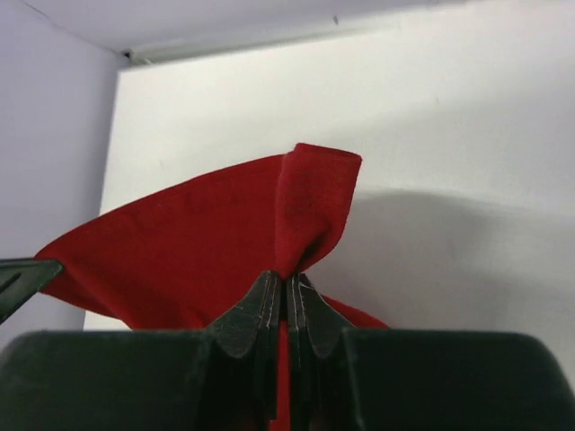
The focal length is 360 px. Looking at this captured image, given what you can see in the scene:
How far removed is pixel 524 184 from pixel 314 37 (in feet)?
1.037

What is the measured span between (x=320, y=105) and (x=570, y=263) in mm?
313

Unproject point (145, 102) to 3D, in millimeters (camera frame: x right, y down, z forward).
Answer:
(-271, -216, 681)

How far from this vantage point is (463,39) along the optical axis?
0.364 m

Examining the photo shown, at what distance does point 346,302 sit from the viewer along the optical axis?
0.419 metres

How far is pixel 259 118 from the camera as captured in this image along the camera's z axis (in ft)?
1.690

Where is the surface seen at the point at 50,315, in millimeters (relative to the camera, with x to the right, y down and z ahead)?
(-508, 219, 756)

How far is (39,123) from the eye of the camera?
2.205 ft

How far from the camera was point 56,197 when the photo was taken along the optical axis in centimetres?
71.9

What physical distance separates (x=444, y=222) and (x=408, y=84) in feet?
0.518

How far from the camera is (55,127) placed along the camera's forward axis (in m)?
0.694

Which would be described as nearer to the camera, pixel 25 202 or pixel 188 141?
pixel 188 141

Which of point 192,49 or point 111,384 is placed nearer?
point 111,384

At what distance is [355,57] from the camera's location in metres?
0.432

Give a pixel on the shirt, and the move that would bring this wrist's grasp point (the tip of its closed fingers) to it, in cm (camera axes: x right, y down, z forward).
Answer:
(310,197), offset (1.2, -2.5, -2.0)

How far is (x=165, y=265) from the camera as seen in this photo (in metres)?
0.342

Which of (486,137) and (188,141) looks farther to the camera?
(188,141)

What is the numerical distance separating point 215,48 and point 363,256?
1.390 ft
